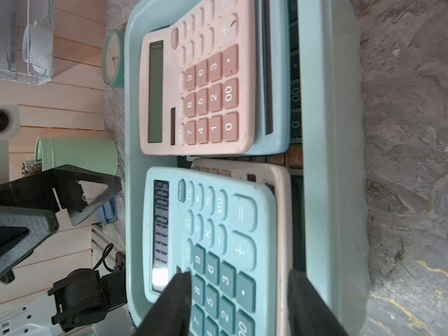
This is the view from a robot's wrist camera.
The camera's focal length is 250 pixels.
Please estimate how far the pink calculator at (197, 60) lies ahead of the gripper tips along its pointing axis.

153 millimeters or so.

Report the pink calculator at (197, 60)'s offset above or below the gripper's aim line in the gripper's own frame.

It's 54 millimeters up.

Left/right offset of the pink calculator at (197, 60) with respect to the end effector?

39 millimeters left, approximately.

